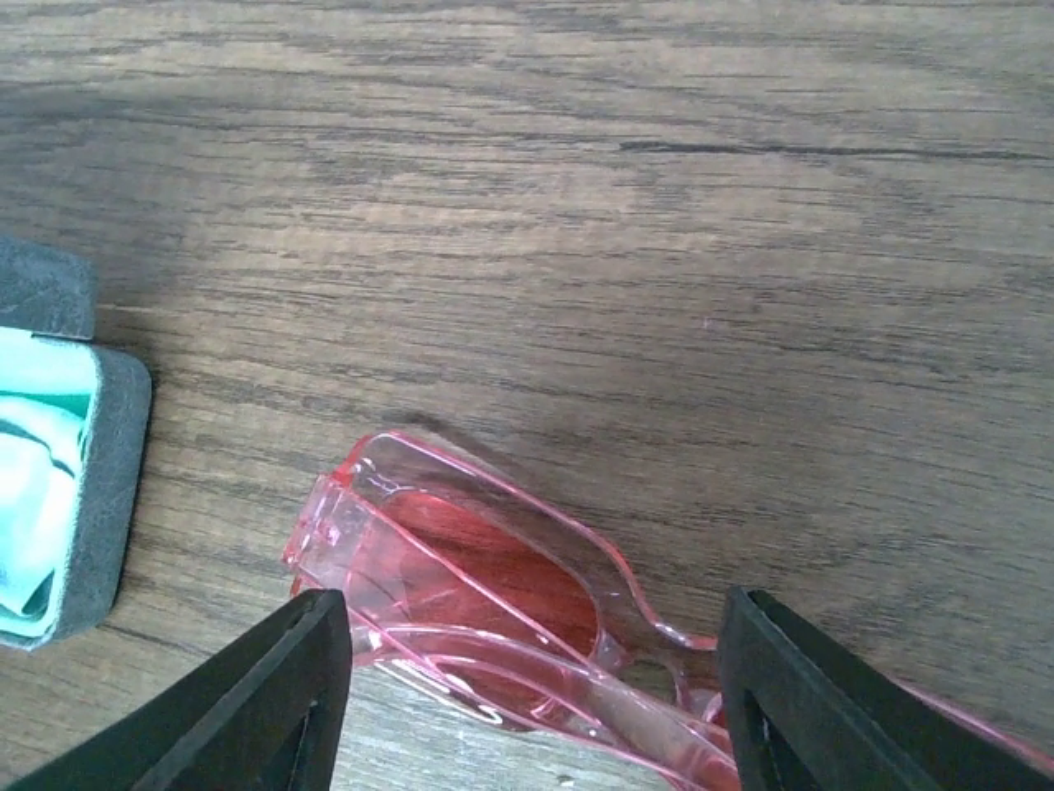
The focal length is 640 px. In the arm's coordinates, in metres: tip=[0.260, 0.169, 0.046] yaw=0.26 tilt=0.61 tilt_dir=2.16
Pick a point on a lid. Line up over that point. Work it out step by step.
Lid: at (45, 284)
Going straight down, the gripper lands at: (571, 590)
Gap right in the picture: about -0.096 m
Gap up in the picture: about 0.059 m
Picture right, in the arm's axes = (cos(yaw), sin(yaw)) = (cos(0.26), sin(0.26)) = (0.966, 0.257)
Picture up, in the arm's axes = (-sin(yaw), cos(yaw)) = (-0.257, 0.966)
Move = gap right * picture right + gap up * picture up = -0.096 * (0.966, 0.257) + 0.059 * (-0.257, 0.966) = (-0.108, 0.032) m
Target = tip + move = (0.260, 0.169) + (-0.108, 0.032) = (0.152, 0.201) m
Distance to move = sqrt((-0.108)^2 + 0.032^2) = 0.113 m
Lined up already (within 0.02 m)? 0.113 >= 0.02, so no
